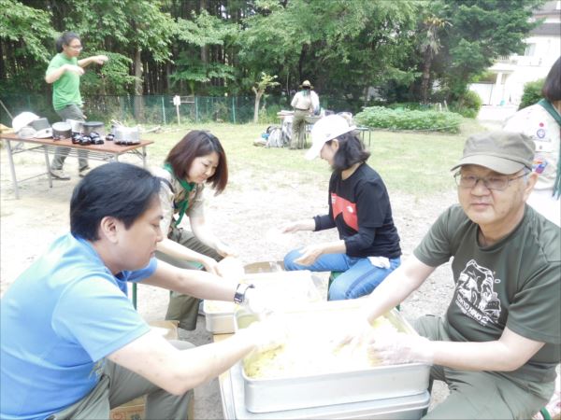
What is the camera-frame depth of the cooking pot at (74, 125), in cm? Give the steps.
Edge pixels: (66, 121), (84, 121)
True size across the line of sight ≈ 24.5 cm
Apparent size = 84 − 66 = 18 px
Focal length ≈ 400 px
Depth = focal length × true size ÷ apparent size = 400 × 24.5 ÷ 18 = 544.4 cm
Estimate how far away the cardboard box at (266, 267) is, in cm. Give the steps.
Edge pixels: (243, 268), (282, 265)
True size across the line of sight ≈ 28.6 cm
Apparent size = √((282 − 243)² + (268 − 265)²) = 39 px
Depth = focal length × true size ÷ apparent size = 400 × 28.6 ÷ 39 = 293.3 cm
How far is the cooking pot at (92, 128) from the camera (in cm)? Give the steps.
Edge pixels: (83, 128), (104, 128)
True size across the line of sight ≈ 27.7 cm
Apparent size = 104 − 83 = 21 px
Depth = focal length × true size ÷ apparent size = 400 × 27.7 ÷ 21 = 527.6 cm
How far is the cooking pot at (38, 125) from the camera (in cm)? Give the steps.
Edge pixels: (28, 125), (47, 118)
True size across the line of sight ≈ 27.9 cm
Apparent size = √((47 − 28)² + (125 − 118)²) = 20 px
Depth = focal length × true size ÷ apparent size = 400 × 27.9 ÷ 20 = 558.0 cm
